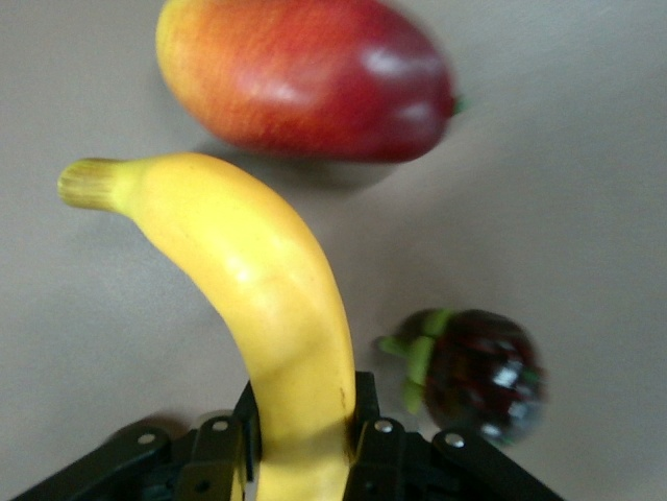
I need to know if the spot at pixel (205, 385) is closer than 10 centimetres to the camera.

No.

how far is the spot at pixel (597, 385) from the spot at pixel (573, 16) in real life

Roughly 19.0 centimetres.

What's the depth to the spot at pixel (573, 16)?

It's roughly 18.4 centimetres from the lens.

